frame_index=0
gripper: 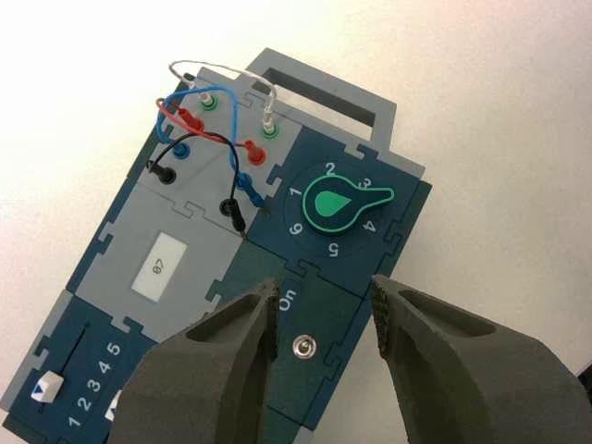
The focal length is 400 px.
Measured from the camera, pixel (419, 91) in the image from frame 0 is 40.2 cm away.
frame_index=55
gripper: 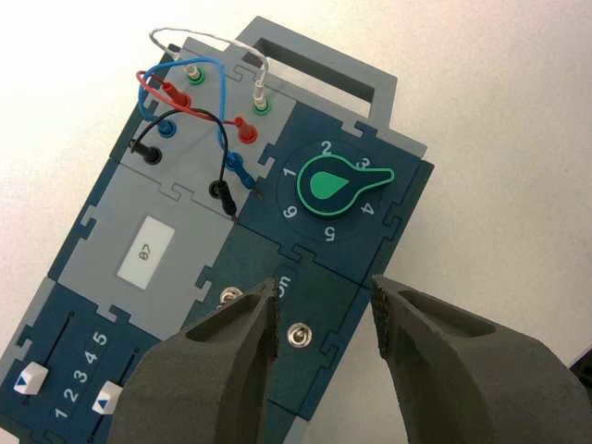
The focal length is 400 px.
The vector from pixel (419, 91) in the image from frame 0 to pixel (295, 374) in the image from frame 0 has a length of 29.5 cm.
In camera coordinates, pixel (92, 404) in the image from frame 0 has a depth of 29.7 cm.
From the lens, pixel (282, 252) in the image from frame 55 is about 28.5 cm away.
